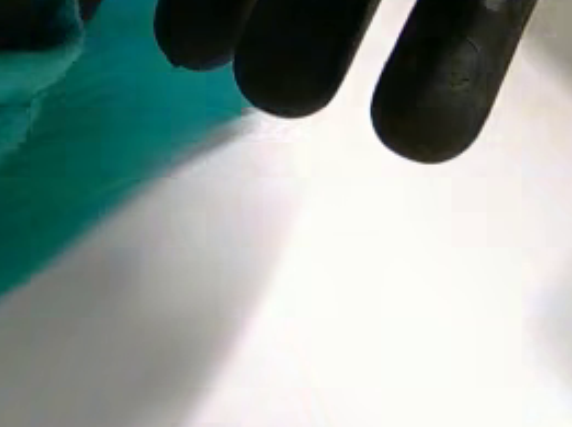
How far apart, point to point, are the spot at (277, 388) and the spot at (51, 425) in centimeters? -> 6.5cm.
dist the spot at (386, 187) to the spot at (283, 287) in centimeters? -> 9.6cm.
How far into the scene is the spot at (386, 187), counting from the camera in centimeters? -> 32.6cm.
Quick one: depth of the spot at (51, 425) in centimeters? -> 16.3cm.
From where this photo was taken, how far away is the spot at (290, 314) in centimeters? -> 23.5cm.
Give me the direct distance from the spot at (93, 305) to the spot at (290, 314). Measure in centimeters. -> 6.3cm.
